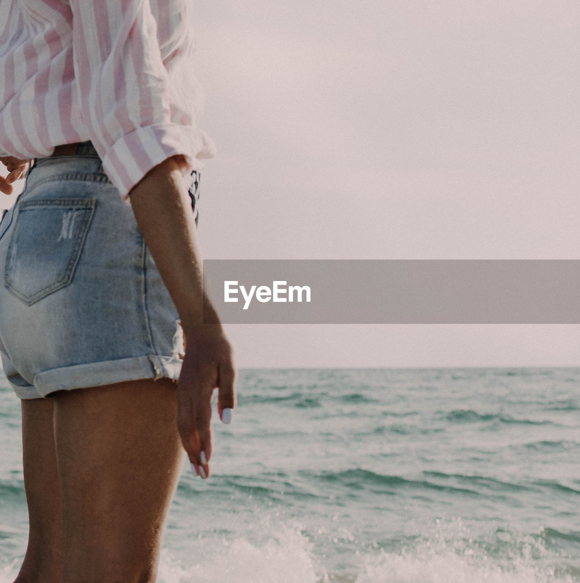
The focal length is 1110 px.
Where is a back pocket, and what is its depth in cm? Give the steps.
Position in the image: (46, 246)
Opposite edges: (18, 297), (72, 198)
Span in pixels = √((72 - 18)² + (297 - 198)²) = 113 px
True span ≈ 13.6 cm
Distance = focal length × true span / span in pixels = 1110 × 13.6 / 113 = 133.6 cm
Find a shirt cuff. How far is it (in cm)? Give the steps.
Position in the image: (152, 152)
Opposite edges: (103, 168), (205, 135)
Span in pixels = √((205 - 103)² + (168 - 135)²) = 107 px
True span ≈ 12.3 cm
Distance = focal length × true span / span in pixels = 1110 × 12.3 / 107 = 127.6 cm
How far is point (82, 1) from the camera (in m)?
1.333
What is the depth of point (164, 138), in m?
1.288
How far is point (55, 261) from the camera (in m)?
1.330
